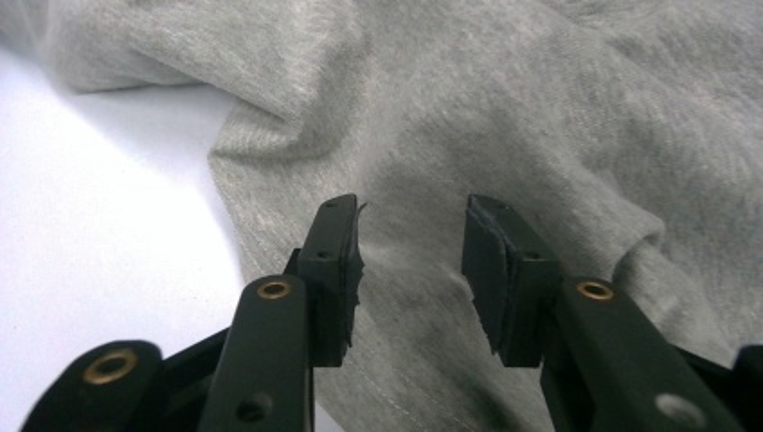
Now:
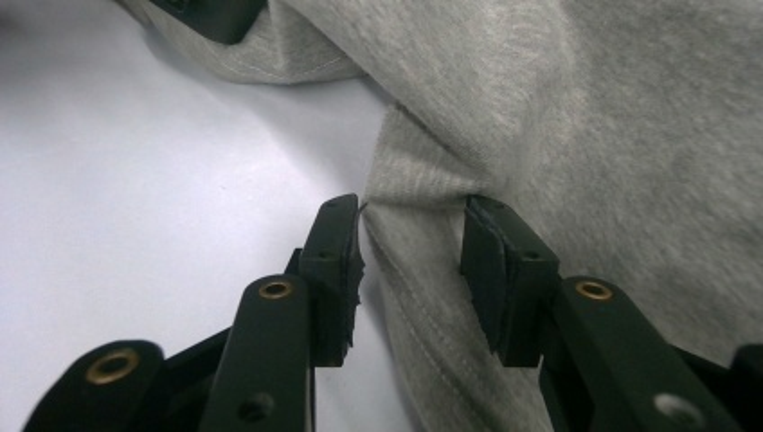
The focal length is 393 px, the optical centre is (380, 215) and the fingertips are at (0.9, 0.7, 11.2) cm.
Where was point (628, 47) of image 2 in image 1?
[404, 17]
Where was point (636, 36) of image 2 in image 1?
[408, 13]
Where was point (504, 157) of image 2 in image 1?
[306, 118]
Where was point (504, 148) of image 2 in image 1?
[305, 111]
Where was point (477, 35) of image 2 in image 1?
[286, 30]
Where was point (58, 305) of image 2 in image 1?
out of view
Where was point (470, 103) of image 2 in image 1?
[273, 82]
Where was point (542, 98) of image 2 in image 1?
[337, 67]
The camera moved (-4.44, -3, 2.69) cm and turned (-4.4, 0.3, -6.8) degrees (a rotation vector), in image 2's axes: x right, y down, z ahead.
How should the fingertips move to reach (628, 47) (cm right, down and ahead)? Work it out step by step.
Same point in image 1: (404, 17)
Lens distortion: small
Without the rotation = (404, 17) rotated by (4.4, -0.3, 6.8) degrees = (429, -18)
Disparity in x = 429 - 628 = -199 px
Pixels from centre = 429 - 380 = 49 px
Depth = (focal length * move right - pixels from centre * move ahead) / disparity = (393 * (-4.44) - 49 * 2.69) / (-199) = (-1744.92 - 131.81) / (-199) = -1876.73 / (-199) = 9.4 cm
Right of the camera = (x - centre x) * depth / focal length = (628 - 380) * 9.4 / 393 = 5.9 cm
Down from the camera = (y - centre y) * depth / focal length = (47 - 215) * 9.4 / 393 = -4.0 cm
Offset = (right, down, depth) - fingertips = (5.9, -4.0, 9.4) - (0.9, 0.7, 11.2) = (5.0, -4.7, -1.8) cm
Is that point where the fingertips would close? no
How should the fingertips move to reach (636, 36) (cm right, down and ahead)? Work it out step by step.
Same point in image 1: (408, 13)
Lens distortion: small
Without the rotation = (408, 13) rotated by (4.4, -0.3, 6.8) degrees = (434, -22)
Disparity in x = 434 - 636 = -202 px
Pixels from centre = 434 - 380 = 54 px
Depth = (focal length * move right - pixels from centre * move ahead) / disparity = (393 * (-4.44) - 54 * 2.69) / (-202) = (-1744.92 - 145.26) / (-202) = -1890.18 / (-202) = 9.4 cm
Right of the camera = (x - centre x) * depth / focal length = (636 - 380) * 9.4 / 393 = 6.1 cm
Down from the camera = (y - centre y) * depth / focal length = (36 - 215) * 9.4 / 393 = -4.3 cm
Offset = (right, down, depth) - fingertips = (6.1, -4.3, 9.4) - (0.9, 0.7, 11.2) = (5.2, -5.0, -1.8) cm
Is that point where the fingertips would close? no
